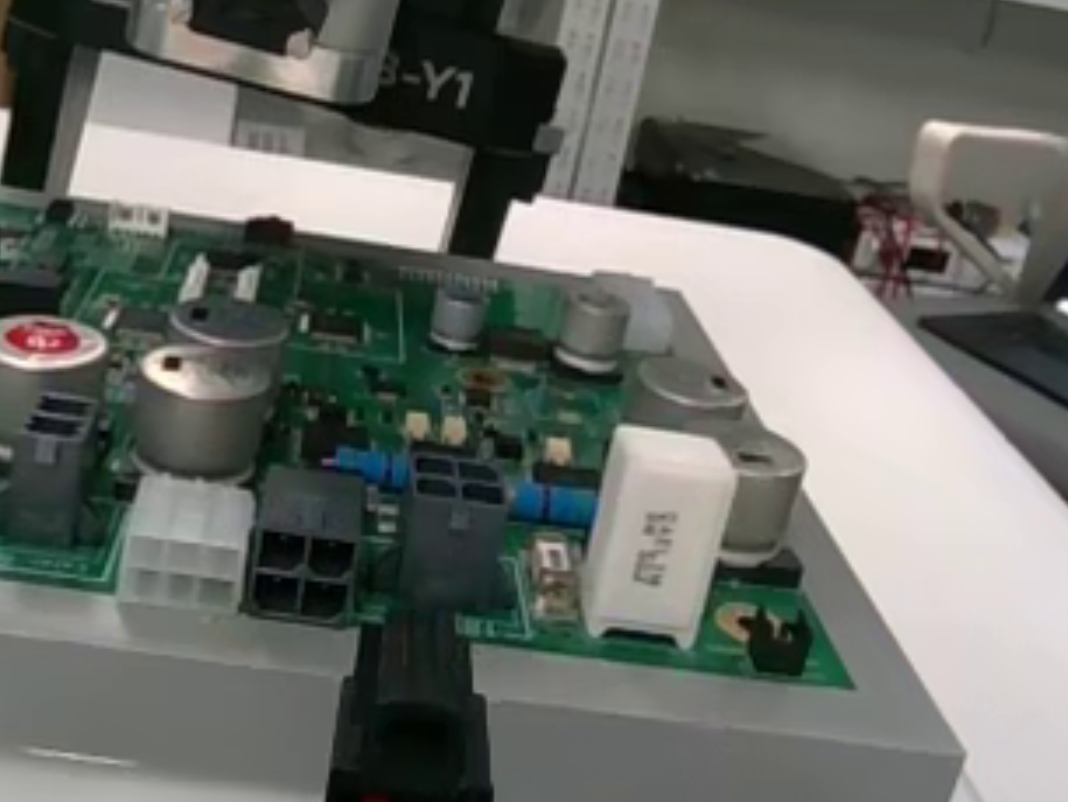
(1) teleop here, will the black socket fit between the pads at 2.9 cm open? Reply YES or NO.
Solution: YES
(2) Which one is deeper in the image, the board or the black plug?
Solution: the board
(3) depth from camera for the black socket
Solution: 16.4 cm
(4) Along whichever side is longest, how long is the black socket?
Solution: 1.9 cm
